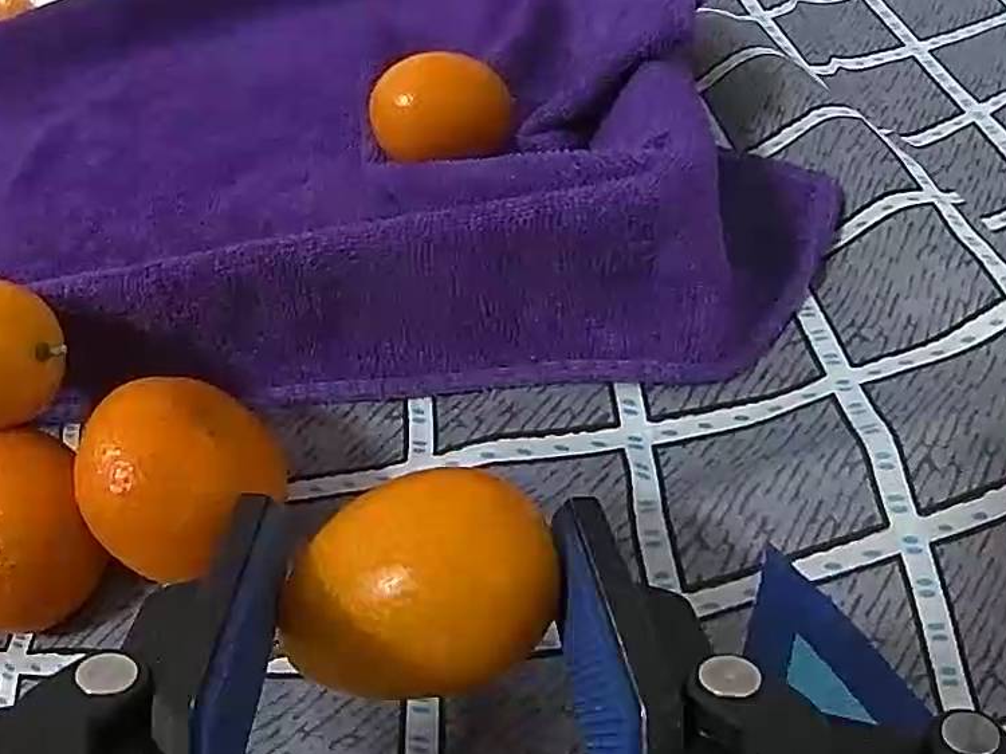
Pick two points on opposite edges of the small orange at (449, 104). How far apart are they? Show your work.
Actual size ≈ 3.7 cm
Edge pixels: (367, 111), (513, 100)
Apparent size = √((513 − 367)² + (111 − 100)²) = 146 px
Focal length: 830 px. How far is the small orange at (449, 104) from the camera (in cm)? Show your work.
Depth = focal length × actual size / apparent size = 830 × 3.7 / 146 = 21.0 cm
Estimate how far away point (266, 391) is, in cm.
17.5
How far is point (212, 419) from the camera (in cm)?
14.0
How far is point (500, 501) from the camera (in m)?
0.110
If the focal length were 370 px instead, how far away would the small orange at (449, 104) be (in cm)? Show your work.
Depth = focal length × actual size / apparent size = 370 × 3.7 / 146 = 9.4 cm
